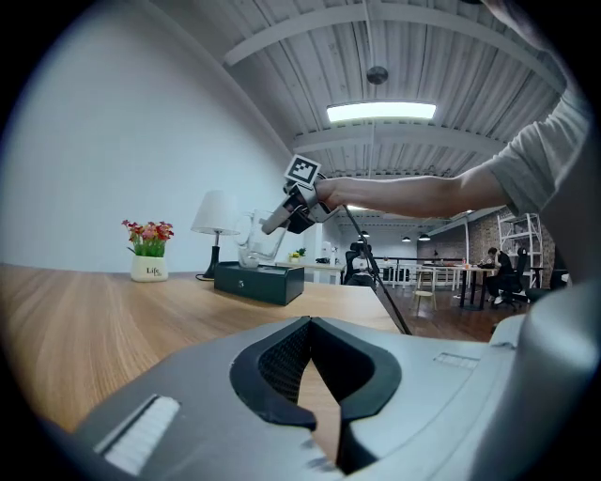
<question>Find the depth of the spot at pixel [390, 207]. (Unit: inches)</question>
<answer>Estimated at 9.1 in.</answer>
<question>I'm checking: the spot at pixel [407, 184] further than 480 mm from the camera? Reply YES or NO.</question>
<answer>NO.</answer>
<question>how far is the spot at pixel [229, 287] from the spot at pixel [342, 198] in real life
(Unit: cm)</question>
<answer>That's roughly 38.3 cm.</answer>
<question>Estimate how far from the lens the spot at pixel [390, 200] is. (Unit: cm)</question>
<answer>I'd say 22.8 cm.</answer>
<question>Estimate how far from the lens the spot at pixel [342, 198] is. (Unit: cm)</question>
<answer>Depth: 26.4 cm.</answer>
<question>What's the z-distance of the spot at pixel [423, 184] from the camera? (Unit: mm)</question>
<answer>It's roughly 189 mm from the lens.</answer>
